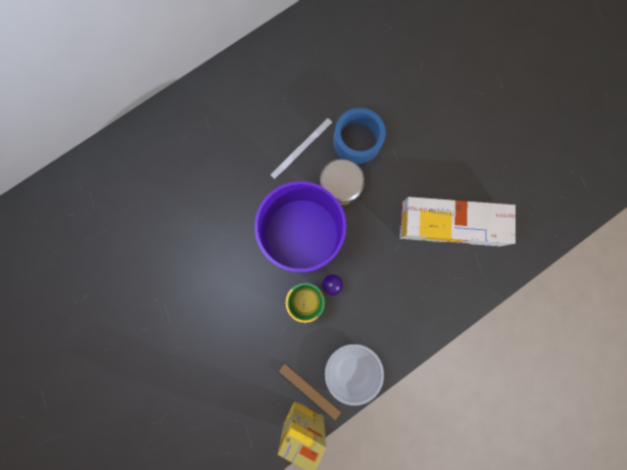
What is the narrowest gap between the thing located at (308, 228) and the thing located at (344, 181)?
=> Approximately 0.012 metres
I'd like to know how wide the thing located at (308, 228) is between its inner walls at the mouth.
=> Approximately 0.142 metres
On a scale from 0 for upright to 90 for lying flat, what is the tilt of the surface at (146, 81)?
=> Approximately 0°
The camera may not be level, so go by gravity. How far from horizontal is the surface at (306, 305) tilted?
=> Approximately 0°
